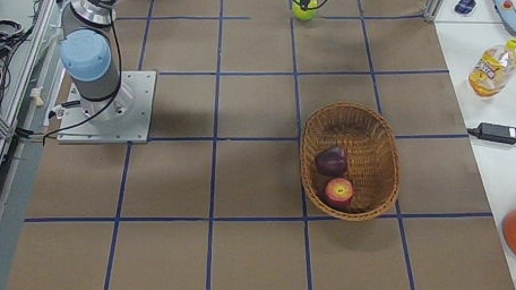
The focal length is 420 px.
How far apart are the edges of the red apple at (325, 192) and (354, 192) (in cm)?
7.1
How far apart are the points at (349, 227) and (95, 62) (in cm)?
74.8
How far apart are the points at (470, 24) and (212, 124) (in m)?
1.023
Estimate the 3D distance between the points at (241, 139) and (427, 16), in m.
0.776
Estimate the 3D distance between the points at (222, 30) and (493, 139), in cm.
92.0
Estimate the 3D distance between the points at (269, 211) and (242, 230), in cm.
8.6
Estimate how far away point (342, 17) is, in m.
1.410
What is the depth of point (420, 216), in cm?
105.9
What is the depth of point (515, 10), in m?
1.490
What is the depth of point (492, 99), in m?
1.338
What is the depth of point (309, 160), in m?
1.081
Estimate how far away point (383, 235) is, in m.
1.037
